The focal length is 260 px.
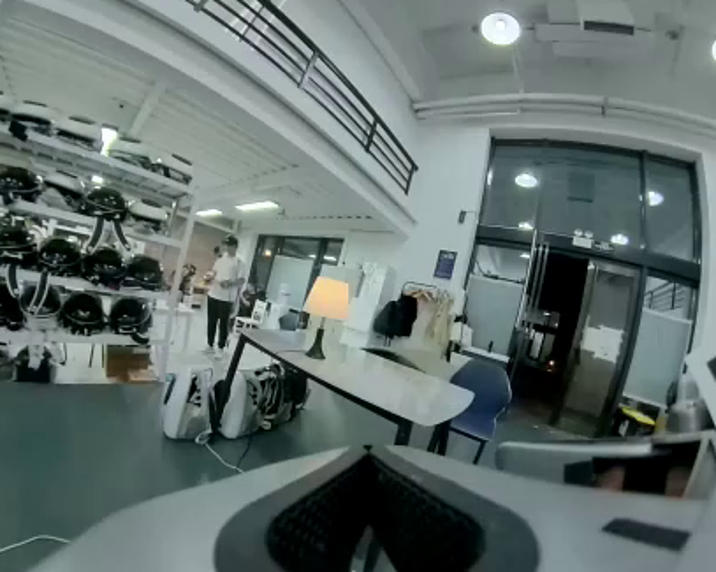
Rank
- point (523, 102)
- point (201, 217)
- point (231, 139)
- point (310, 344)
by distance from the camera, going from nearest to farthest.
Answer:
1. point (310, 344)
2. point (231, 139)
3. point (523, 102)
4. point (201, 217)

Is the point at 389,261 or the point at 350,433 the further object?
the point at 389,261

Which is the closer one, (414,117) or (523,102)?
(523,102)

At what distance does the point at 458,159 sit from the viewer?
4325 mm

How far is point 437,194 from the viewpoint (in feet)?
14.416

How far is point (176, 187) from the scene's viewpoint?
177.0cm

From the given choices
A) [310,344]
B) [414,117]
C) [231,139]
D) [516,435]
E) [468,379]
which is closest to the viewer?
[310,344]

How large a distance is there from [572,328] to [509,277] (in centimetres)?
118.6

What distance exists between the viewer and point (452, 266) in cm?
399.3

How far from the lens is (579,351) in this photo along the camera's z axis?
298.8 centimetres

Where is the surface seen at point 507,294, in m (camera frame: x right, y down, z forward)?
(2.234, 0.095, 3.680)

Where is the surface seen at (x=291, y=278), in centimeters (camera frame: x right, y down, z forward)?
(-150.7, -17.4, 594.1)

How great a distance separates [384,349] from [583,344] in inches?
110.95

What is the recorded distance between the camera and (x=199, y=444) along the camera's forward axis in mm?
1249

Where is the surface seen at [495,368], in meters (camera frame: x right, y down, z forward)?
(1.027, 0.601, 1.789)

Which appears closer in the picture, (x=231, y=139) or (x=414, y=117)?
(x=231, y=139)

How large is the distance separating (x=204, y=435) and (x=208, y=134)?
11.091 feet

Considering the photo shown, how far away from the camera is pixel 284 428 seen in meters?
1.714

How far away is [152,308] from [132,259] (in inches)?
21.16

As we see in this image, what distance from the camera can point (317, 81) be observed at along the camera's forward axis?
2718 mm

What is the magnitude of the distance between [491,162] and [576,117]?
1.619 m

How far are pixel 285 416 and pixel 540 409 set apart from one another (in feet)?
11.433

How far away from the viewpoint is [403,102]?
426.5cm
